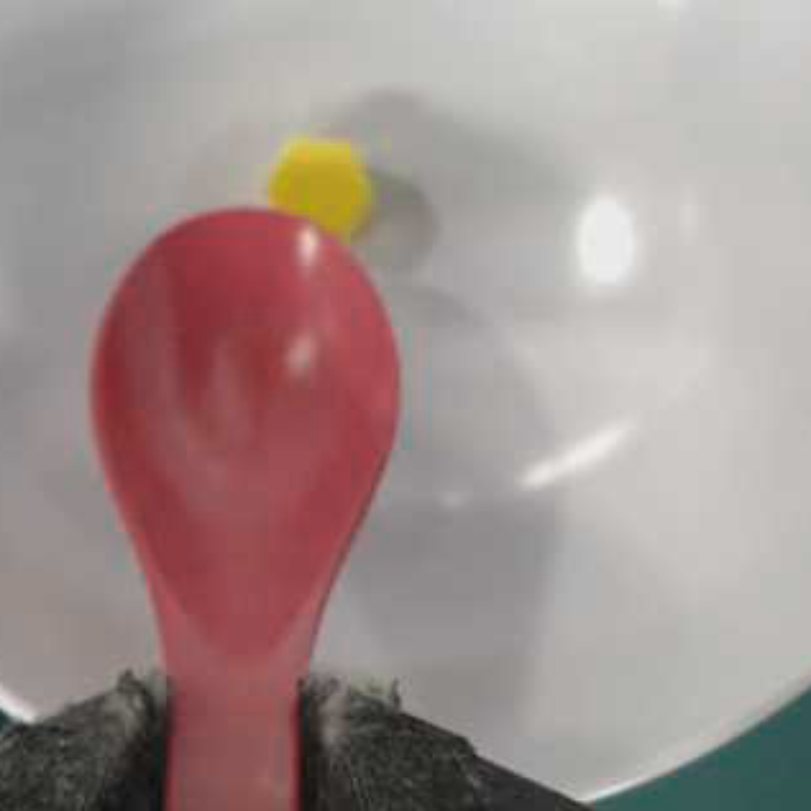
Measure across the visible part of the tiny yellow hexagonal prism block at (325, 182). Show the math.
Real size ≈ 1.4 cm
Edge pixels: (280, 160), (374, 206)
Size in pixels = √((374 - 280)² + (206 - 160)²) = 105 px
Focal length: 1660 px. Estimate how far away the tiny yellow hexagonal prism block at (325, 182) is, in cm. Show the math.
Depth = focal length × real size / size in pixels = 1660 × 1.4 / 105 = 22.1 cm
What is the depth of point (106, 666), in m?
0.196
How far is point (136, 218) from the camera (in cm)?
23.0
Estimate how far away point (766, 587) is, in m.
0.187
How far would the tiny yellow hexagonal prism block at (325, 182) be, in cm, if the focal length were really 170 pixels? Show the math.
Depth = focal length × real size / size in pixels = 170 × 1.4 / 105 = 2.3 cm
